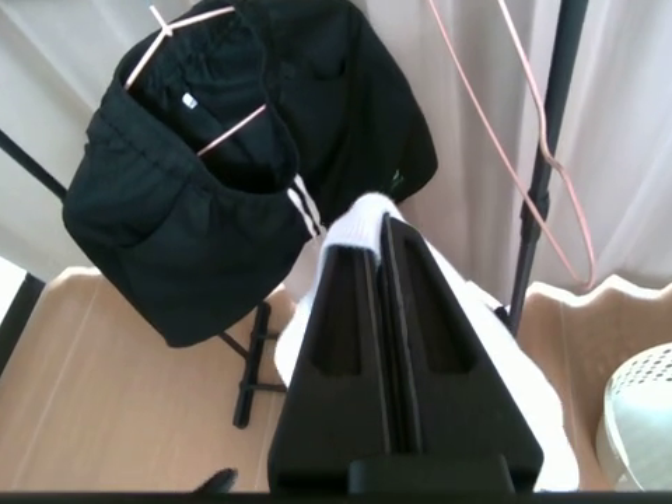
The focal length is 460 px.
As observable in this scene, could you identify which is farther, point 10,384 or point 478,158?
point 10,384

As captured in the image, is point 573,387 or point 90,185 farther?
point 573,387

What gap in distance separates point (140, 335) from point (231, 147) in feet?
4.341

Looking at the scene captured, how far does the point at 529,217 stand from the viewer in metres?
0.589

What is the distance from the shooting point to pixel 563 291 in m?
1.349

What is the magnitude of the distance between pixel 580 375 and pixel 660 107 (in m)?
0.760

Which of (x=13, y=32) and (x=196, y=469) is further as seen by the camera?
(x=196, y=469)

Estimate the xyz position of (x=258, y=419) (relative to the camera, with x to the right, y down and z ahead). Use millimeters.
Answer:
(-242, 509, 1396)

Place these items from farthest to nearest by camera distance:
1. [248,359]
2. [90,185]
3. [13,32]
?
[248,359] → [13,32] → [90,185]

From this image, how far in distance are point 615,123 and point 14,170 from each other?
4.554 feet

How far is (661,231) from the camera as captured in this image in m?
1.017

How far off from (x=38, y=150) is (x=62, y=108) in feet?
0.703

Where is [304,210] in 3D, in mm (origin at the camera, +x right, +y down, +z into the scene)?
(-45, -56, 616)

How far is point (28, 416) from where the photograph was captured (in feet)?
5.126

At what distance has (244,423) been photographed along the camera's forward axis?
4.547ft

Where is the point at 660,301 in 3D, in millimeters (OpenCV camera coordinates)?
(898, 138, 1261)

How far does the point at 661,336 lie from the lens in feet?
3.991

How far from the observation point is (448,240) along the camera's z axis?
1.176 m

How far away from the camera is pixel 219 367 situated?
1521mm

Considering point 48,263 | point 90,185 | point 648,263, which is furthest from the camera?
point 48,263

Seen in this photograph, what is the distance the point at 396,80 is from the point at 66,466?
5.040 feet

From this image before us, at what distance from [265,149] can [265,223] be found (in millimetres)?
94

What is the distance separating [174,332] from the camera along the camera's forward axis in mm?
731
